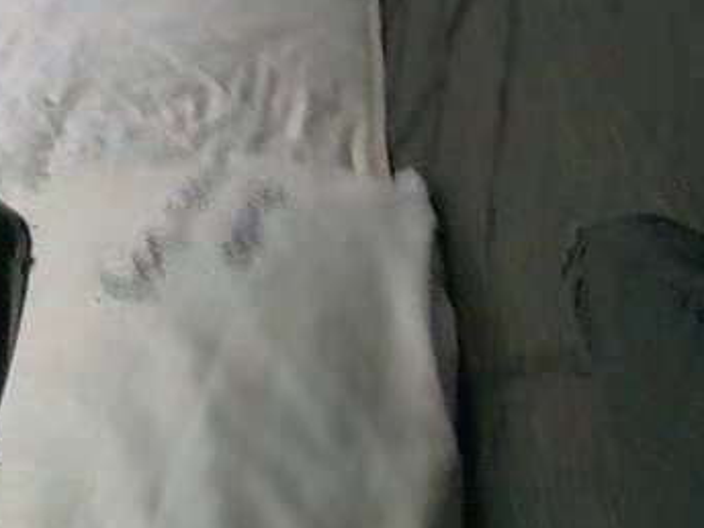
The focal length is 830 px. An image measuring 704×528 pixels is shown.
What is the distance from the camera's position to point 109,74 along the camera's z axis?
2.949ft

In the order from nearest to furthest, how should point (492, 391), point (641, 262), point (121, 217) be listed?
point (641, 262) → point (492, 391) → point (121, 217)

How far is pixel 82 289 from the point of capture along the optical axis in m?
0.401

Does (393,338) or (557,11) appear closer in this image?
(557,11)

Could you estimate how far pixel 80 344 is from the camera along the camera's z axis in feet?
1.226

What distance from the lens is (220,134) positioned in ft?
2.750

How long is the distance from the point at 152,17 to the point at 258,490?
0.834m

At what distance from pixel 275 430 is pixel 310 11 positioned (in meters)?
0.833

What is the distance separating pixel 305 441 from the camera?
355 mm

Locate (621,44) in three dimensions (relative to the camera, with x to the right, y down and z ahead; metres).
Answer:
(0.088, -0.073, 0.285)

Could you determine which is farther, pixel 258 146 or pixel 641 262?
pixel 258 146

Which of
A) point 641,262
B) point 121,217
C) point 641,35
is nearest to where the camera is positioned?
point 641,262

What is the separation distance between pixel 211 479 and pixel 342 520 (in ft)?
0.180

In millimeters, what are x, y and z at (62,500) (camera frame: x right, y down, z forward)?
(-111, 91, 314)

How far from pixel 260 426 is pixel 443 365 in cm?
12.4

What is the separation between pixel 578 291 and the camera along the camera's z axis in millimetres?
113

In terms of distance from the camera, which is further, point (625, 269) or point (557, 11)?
point (557, 11)

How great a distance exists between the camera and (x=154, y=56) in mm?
945

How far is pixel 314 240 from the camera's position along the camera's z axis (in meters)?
0.469

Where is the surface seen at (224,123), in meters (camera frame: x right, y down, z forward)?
(-0.134, -0.146, 0.852)

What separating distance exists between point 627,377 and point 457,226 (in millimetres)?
408

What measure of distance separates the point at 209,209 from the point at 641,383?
1.319 feet

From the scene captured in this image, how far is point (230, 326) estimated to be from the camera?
0.394 metres
